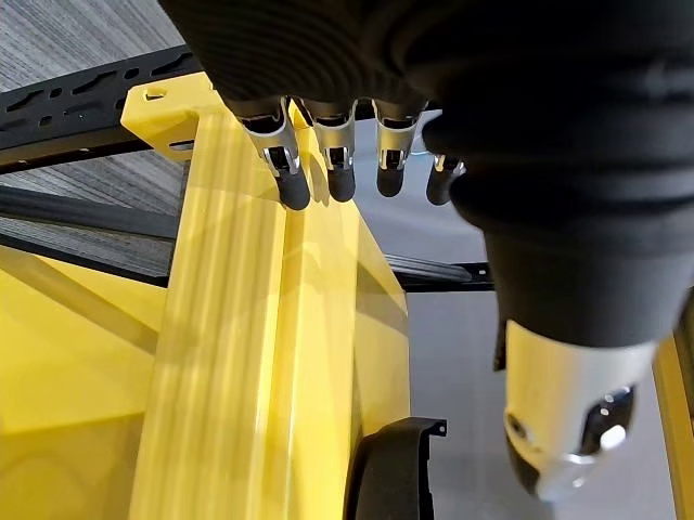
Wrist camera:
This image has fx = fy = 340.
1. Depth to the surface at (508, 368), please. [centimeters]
7.1 cm.
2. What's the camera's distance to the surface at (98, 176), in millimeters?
667 mm.
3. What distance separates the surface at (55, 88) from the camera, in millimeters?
220 mm.
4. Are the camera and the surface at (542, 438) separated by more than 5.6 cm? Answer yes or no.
Yes.
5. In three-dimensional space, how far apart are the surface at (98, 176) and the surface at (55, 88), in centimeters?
54.7 cm.
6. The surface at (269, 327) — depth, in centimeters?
13.8 cm.
